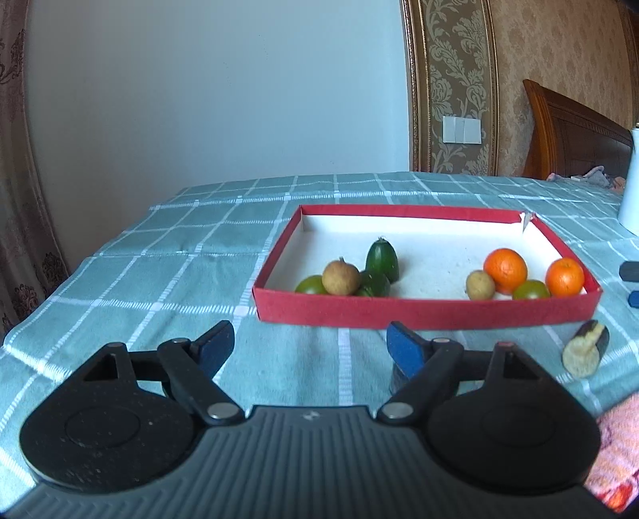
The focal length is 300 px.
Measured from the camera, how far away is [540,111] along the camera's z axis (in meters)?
0.827

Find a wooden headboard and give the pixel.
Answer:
[575, 132]

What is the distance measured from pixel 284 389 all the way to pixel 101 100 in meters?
0.944

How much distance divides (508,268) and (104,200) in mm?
1012

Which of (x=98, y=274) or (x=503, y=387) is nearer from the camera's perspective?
(x=503, y=387)

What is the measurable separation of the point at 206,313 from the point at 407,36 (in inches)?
35.07

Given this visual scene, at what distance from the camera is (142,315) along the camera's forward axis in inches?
9.74

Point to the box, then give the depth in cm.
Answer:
[423,309], 19.6 cm

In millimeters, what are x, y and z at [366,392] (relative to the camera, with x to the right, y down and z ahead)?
(35, 87, 170)

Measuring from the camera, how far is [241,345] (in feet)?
0.701

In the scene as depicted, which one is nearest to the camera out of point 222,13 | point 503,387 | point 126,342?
point 503,387

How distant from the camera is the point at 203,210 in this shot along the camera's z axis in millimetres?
510

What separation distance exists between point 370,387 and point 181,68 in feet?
2.924

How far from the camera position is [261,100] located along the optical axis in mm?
759

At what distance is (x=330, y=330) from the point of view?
22.3 cm

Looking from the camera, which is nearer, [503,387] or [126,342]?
[503,387]

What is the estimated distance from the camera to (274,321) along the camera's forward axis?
231 millimetres

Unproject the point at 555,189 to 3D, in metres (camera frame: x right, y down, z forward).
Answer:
(0.617, -0.160, 0.548)

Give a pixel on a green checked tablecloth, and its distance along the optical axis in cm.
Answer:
(167, 255), 35.3 cm

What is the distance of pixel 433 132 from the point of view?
82.4 centimetres
